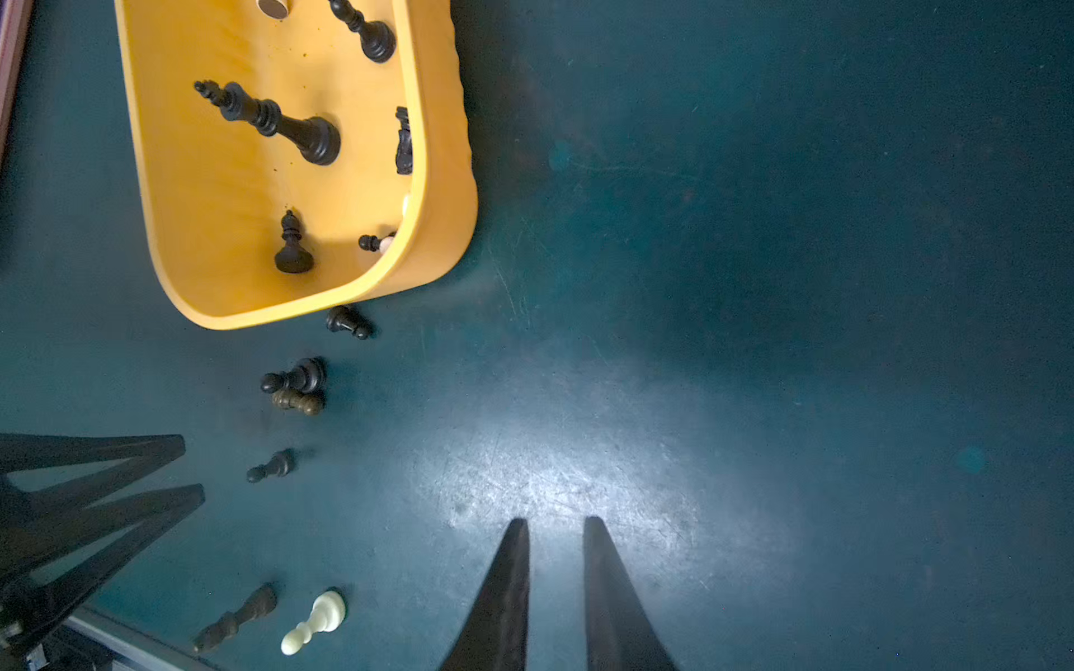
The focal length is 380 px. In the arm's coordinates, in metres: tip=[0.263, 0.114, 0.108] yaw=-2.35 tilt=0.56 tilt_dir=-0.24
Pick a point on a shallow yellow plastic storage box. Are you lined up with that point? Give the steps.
Shallow yellow plastic storage box: at (221, 178)
Spot straight below the gripper: (605, 439)
Error right in the image: about -0.217 m
Error up in the image: about 0.133 m
Image right, in the arm's axes = (cos(yaw), sin(yaw)) = (cos(-2.35), sin(-2.35)) = (-0.703, -0.711)
Image up, in the arm's axes = (-sin(yaw), cos(yaw)) = (0.711, -0.703)
Move = error right * image right + error up * image up = -0.217 * (-0.703, -0.711) + 0.133 * (0.711, -0.703) = (0.247, 0.061) m
Goal = tip + move = (0.263, 0.114) + (0.247, 0.061) = (0.510, 0.175) m
Length of the move = sqrt(0.247^2 + 0.061^2) = 0.254 m
Lined up (within 0.02 m)? 0.254 >= 0.02, so no
